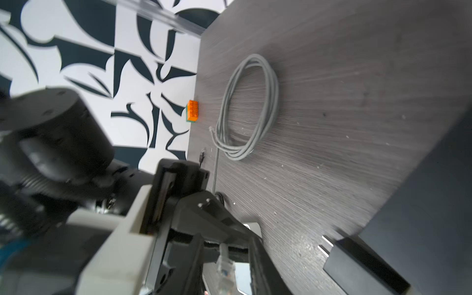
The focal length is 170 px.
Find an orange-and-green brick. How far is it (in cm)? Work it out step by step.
Pixel: (192, 106)
Opposite edges: (191, 100), (191, 121)
Size in pixels = 121 - 100 = 21 px
True size ≈ 7.4 cm
Distance = focal length · true size / size in pixels = 170 · 7.4 / 21 = 59.9 cm
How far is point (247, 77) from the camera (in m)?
0.35
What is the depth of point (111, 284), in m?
0.06
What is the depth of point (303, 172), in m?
0.22
